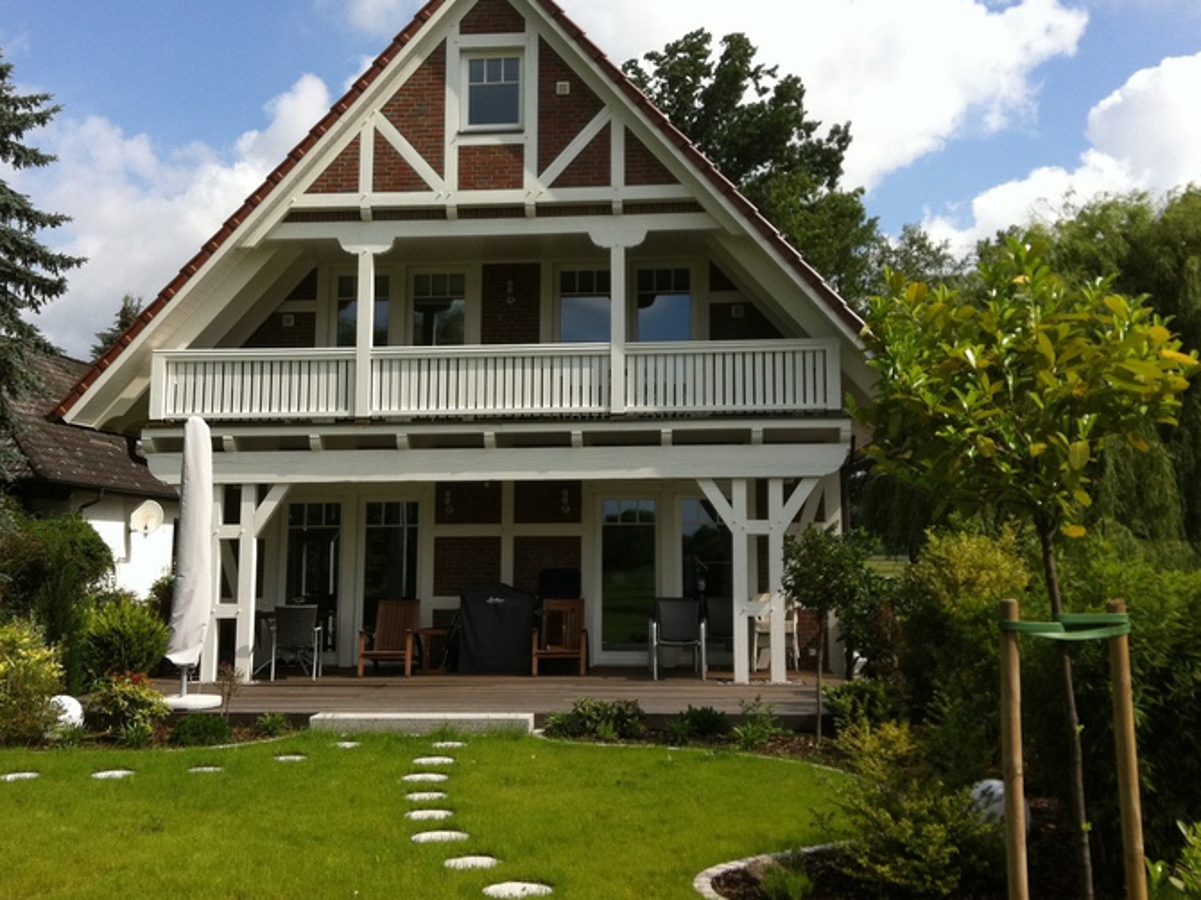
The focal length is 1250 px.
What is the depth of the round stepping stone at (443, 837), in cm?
706.2
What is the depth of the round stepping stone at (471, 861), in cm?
651.6
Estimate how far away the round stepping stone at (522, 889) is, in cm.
598.8
